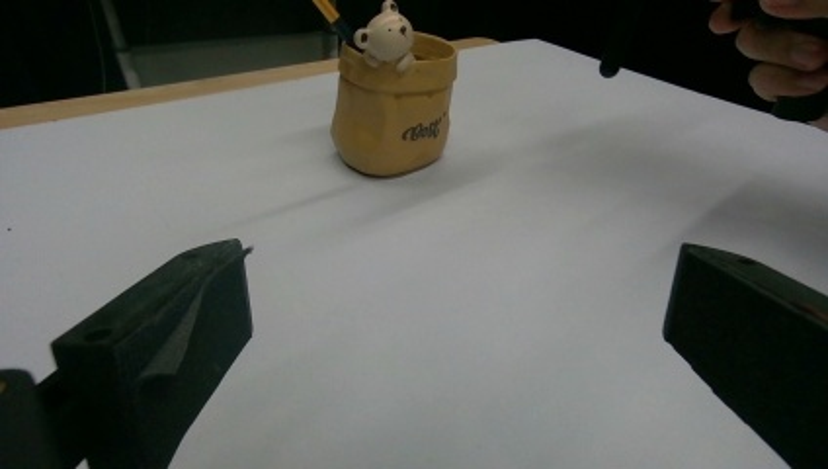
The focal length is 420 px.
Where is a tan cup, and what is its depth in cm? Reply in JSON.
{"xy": [389, 127], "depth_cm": 26.7}
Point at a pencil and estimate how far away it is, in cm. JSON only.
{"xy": [334, 20], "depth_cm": 24.9}
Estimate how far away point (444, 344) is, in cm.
18.8
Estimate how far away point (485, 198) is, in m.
0.286
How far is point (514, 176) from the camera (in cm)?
31.1
